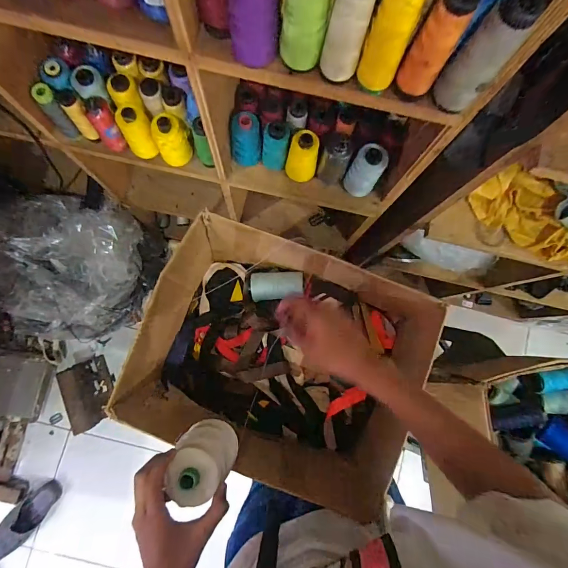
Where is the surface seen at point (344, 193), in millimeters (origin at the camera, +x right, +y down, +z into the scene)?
(126, -187, 734)

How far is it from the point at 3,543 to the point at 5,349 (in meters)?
0.66

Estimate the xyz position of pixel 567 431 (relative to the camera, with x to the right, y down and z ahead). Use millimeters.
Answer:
(508, 267, 624)

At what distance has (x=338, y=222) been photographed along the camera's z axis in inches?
41.53

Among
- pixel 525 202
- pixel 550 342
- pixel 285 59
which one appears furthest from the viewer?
pixel 550 342

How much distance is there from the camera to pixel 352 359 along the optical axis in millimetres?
444

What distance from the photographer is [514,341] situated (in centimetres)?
149.2

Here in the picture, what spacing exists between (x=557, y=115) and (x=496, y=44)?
0.15 meters

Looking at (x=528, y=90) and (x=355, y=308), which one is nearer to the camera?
(x=528, y=90)

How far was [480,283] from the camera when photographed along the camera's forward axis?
1.06m

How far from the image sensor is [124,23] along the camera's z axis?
407mm

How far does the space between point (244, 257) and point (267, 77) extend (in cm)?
35.6

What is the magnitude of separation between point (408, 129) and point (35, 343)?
1383 mm

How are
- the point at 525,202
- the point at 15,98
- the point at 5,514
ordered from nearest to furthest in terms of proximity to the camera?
the point at 15,98, the point at 525,202, the point at 5,514

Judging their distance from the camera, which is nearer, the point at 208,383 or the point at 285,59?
the point at 285,59

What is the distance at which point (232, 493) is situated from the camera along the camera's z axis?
1150 mm

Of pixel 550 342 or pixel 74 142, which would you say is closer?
pixel 74 142

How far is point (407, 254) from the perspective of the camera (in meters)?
1.03

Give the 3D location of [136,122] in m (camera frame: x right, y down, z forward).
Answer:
(-0.261, -0.283, 0.617)

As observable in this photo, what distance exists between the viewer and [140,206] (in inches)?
41.98

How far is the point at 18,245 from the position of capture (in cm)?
91.7

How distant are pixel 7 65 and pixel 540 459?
1.15 metres

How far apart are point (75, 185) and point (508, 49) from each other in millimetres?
1028
